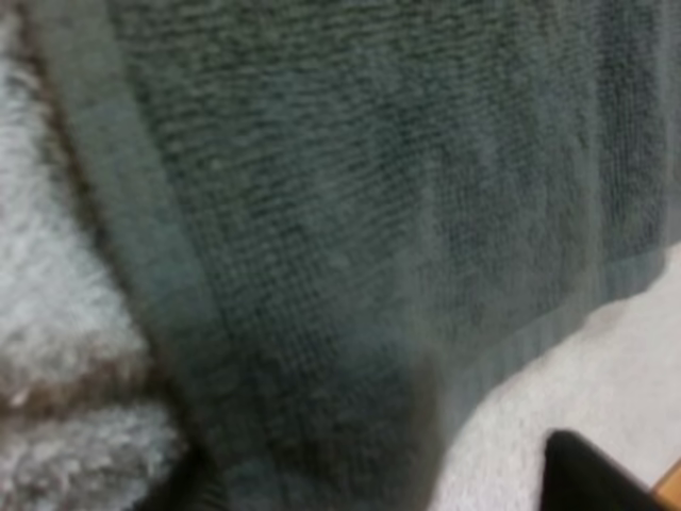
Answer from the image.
[request] From where this photo was taken, how far away is the surface at column 592, row 326? Tell me briefly.
[reply] Close to 19.4 centimetres.
[request] Along the viewing direction, how far away is the surface at column 510, row 245? Answer in a sentence.
[reply] It's about 13.2 centimetres away.
[request] Can you tell how far the surface at column 254, row 115 is from the camera? Tell me briefly.
[reply] 8.2 centimetres from the camera.
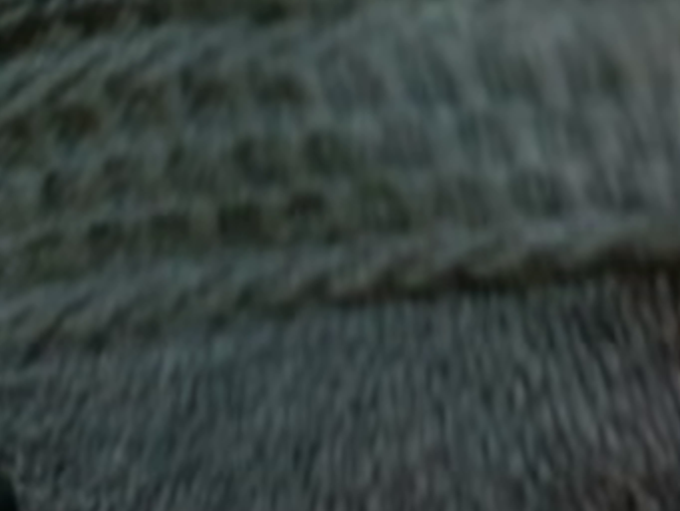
[request] From where this photo was taken, how far away is the surface at column 272, row 176? Tell me briefly.
[reply] Close to 9.9 centimetres.
[request] Along the viewing direction, how far away is the surface at column 78, row 372? Answer in a sentence.
[reply] It's about 10.2 centimetres away.
[request] Can you tell how far the surface at column 98, row 322 is from the camera? Tell me briefly.
[reply] 10.1 centimetres from the camera.
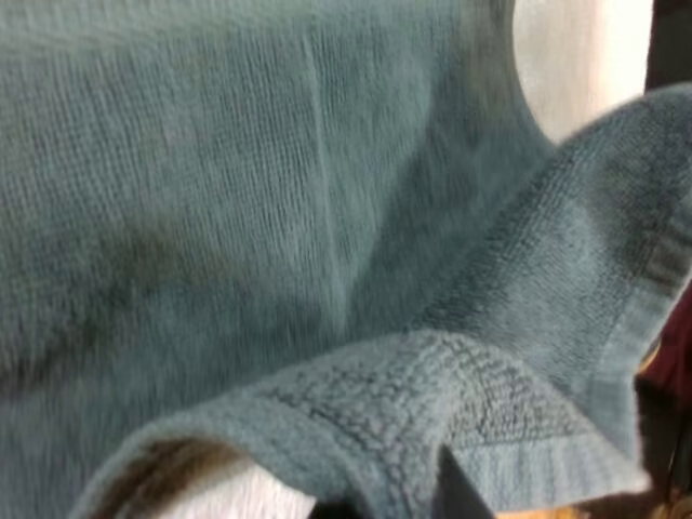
[request] From where this photo was taken, how far away is the surface at column 424, row 144? Tell me briefly.
[reply] Close to 17.9 centimetres.
[request] Along the viewing direction, how far away is the surface at column 527, row 93? Answer in a sentence.
[reply] It's about 33.1 centimetres away.
[request] Can you tell how far the surface at column 114, row 36 is from the camera? Tell me briefly.
[reply] 14.6 centimetres from the camera.
